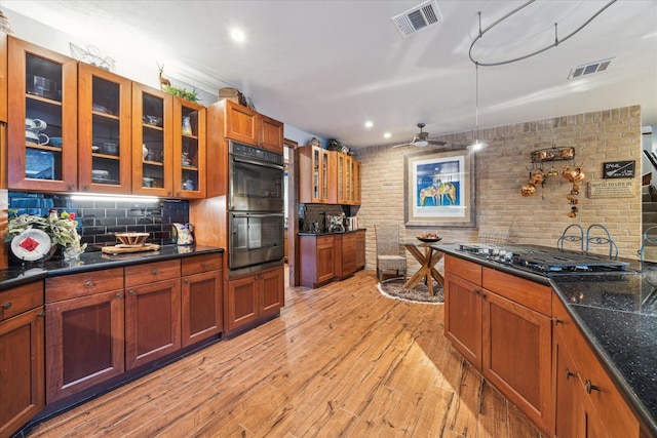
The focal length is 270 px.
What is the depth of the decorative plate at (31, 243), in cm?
180.7
